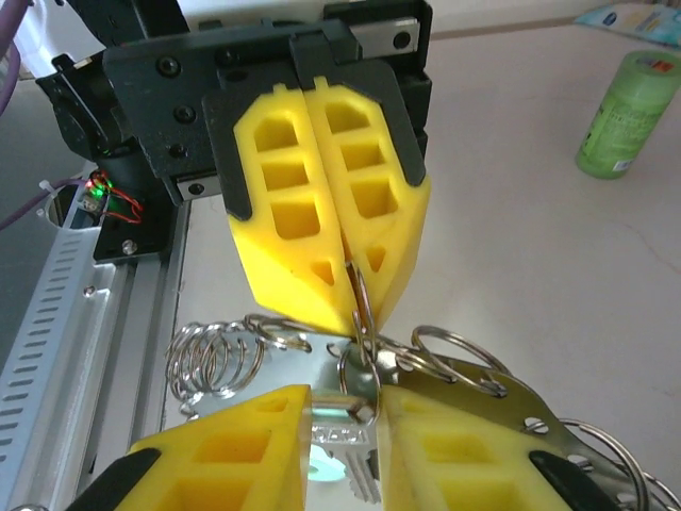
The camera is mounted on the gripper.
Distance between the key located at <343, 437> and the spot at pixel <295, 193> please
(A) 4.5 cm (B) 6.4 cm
B

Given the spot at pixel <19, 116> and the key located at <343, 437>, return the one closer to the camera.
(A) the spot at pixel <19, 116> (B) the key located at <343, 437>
B

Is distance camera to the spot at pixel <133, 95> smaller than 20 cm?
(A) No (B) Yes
B

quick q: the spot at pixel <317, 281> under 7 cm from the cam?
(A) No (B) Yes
A

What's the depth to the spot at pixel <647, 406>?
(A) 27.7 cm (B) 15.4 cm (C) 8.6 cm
A

